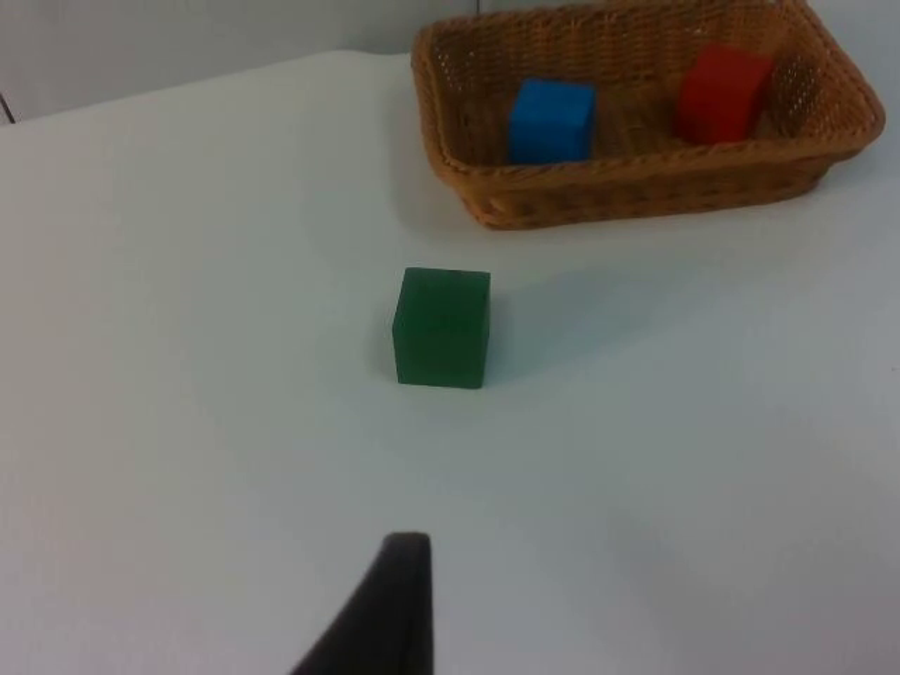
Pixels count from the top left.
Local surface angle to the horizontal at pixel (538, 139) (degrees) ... 87
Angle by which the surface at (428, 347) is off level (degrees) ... 90
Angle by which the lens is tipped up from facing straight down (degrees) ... 41
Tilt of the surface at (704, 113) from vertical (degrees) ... 2
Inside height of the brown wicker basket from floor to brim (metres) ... 0.055
